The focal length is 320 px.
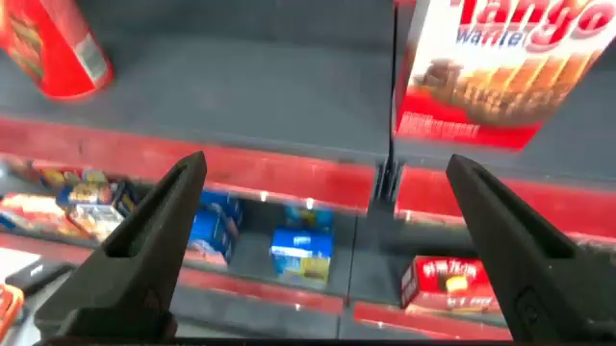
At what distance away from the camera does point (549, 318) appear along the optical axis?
0.071 meters

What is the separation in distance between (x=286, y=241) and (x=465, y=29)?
1.409ft

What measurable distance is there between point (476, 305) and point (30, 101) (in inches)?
26.40

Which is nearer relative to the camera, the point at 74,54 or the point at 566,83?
the point at 566,83

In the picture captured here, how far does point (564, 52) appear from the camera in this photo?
0.571 feet

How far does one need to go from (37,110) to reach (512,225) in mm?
369

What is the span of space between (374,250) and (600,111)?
47.3 cm

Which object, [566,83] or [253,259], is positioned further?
[253,259]

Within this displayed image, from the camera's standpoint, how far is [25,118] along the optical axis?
0.912ft

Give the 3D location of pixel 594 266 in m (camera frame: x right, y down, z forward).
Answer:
(0.068, 0.022, 0.074)

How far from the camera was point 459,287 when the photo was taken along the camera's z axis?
502 millimetres

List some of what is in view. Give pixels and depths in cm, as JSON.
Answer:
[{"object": "wafer box", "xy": [491, 66], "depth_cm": 19.0}]

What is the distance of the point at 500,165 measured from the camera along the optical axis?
0.761 ft

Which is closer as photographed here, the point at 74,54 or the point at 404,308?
the point at 74,54

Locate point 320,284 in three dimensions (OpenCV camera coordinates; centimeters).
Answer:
(2.8, 22.6, 63.0)

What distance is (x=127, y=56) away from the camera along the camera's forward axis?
332 mm

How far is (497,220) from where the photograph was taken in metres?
0.091

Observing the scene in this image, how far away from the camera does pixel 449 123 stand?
0.761 feet
